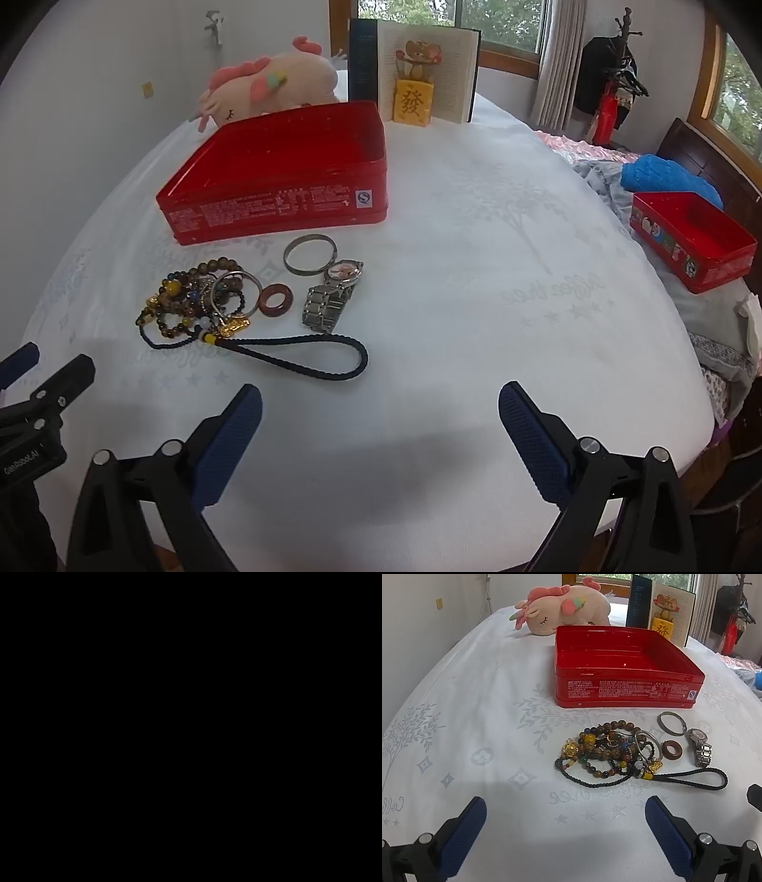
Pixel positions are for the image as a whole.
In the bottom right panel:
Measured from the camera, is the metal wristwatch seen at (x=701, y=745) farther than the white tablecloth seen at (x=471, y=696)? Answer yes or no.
No.
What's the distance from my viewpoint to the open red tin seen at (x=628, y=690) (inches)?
Approx. 10.8 in.
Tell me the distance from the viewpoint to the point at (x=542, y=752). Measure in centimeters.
Approx. 23.5 cm.
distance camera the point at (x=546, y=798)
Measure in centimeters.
Approx. 19.1 cm.
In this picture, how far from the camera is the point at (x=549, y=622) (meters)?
Approx. 0.499 m.
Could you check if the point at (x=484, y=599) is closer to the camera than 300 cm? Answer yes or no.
Yes.
